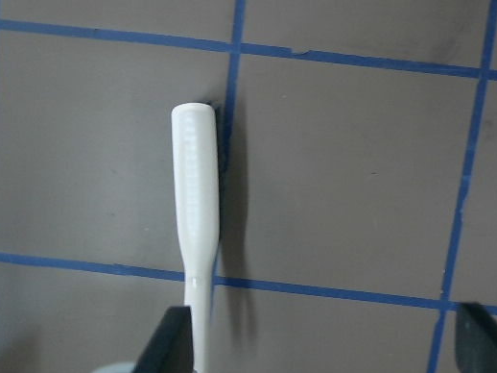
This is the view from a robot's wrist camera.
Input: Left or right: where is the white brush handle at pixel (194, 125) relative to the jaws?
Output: Left
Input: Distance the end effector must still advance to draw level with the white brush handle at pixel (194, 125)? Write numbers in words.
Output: Twenty-four centimetres
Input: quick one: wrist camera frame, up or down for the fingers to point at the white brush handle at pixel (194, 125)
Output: Up
